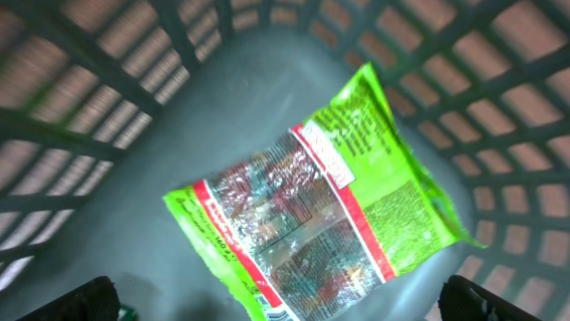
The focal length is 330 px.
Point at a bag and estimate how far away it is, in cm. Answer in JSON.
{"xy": [321, 219], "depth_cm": 22.7}
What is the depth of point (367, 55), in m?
0.206
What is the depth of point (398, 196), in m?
0.231
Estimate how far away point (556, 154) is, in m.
0.174
